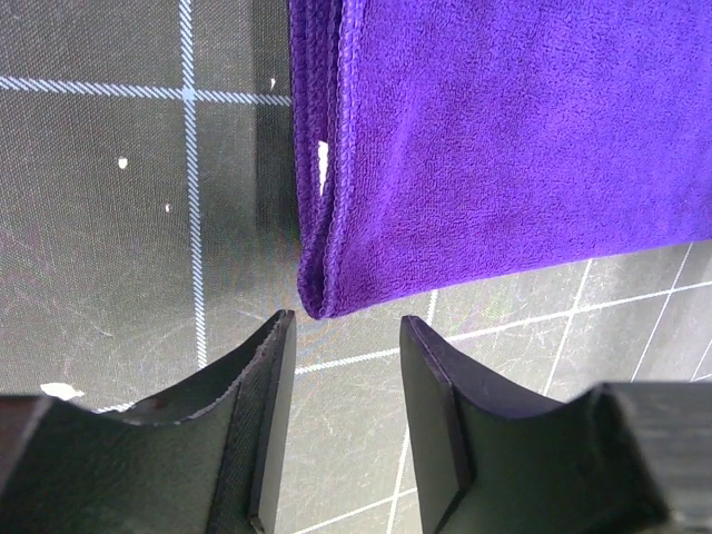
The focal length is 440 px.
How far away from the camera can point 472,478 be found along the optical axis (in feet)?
0.219

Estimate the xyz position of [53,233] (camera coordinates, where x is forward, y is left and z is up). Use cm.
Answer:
(12.6, 8.9, 1.1)

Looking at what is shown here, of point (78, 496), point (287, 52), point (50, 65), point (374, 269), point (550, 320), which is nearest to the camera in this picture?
point (78, 496)

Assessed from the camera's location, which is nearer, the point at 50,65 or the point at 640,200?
the point at 50,65

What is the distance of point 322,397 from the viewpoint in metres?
0.200

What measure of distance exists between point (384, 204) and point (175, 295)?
78mm

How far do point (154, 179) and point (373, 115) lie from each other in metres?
0.069

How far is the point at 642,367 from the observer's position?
0.339 meters

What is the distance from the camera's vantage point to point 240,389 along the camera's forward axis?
0.276 ft

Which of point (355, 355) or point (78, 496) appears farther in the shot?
point (355, 355)

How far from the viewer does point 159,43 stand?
119 mm

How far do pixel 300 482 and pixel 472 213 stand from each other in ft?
0.509

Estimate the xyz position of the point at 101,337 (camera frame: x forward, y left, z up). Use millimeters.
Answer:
(145, 85, -23)

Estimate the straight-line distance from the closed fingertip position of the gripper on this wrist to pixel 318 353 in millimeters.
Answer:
45

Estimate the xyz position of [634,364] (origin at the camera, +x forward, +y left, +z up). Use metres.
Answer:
(0.330, -0.212, -0.072)

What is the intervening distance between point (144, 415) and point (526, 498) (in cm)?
5.5

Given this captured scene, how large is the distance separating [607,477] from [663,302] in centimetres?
33.8

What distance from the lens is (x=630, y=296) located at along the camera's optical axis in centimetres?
28.6

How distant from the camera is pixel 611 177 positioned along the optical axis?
0.202m

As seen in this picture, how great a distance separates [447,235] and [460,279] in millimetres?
22

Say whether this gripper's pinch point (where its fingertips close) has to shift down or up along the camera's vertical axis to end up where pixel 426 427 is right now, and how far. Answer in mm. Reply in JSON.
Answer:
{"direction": "down", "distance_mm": 18}

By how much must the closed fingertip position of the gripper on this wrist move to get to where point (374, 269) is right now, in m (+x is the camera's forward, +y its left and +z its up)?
(0.006, -0.009, 0.018)

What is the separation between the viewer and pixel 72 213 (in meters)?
0.126

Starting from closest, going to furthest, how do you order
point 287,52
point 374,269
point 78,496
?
point 78,496 → point 287,52 → point 374,269

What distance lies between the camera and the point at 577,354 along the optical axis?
0.939 feet

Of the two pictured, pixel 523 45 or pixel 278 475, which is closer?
pixel 278 475

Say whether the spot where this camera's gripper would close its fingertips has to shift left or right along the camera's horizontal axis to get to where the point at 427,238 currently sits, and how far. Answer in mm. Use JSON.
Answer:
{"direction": "right", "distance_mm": 30}
